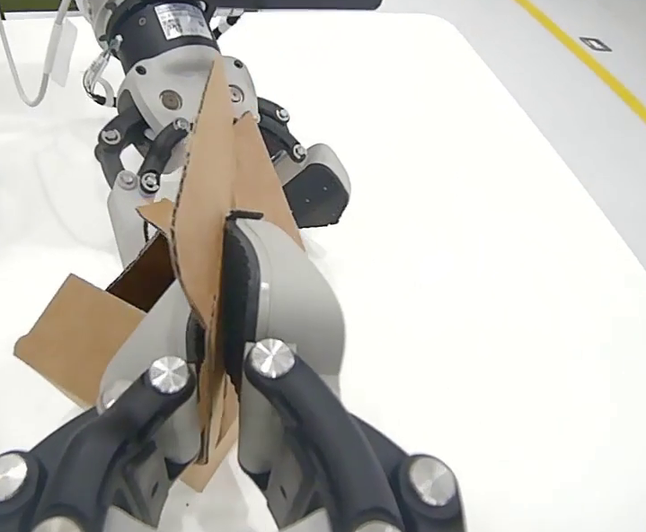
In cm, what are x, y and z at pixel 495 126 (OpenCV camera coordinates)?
(15.0, -12.5, 41.5)

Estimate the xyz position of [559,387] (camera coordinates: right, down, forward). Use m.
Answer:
(0.135, 0.071, 0.277)

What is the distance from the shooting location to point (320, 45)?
43.9cm

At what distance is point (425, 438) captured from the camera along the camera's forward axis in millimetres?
240

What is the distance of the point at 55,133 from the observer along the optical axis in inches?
12.02

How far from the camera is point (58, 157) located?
29.3 centimetres

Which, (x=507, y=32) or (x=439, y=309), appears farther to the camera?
(x=507, y=32)

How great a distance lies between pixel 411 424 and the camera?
243 millimetres

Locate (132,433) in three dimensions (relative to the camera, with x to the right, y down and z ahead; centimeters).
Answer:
(-3.3, 2.9, 6.9)

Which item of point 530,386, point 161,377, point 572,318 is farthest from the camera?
point 572,318

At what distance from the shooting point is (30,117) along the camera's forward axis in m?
0.310

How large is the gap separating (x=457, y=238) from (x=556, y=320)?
0.265ft

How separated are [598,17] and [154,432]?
9.747ft

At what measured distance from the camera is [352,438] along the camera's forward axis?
75 mm

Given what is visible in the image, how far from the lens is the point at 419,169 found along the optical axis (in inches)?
14.20

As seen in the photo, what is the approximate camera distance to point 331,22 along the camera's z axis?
1.532ft

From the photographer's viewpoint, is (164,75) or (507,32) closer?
(164,75)

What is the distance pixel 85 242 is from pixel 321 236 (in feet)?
0.520

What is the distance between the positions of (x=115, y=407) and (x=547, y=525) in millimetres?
239

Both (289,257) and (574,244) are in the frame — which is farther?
(574,244)

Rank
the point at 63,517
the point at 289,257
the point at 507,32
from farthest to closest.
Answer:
the point at 507,32
the point at 289,257
the point at 63,517

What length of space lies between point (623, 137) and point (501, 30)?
71.9 cm

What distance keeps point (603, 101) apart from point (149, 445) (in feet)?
7.090
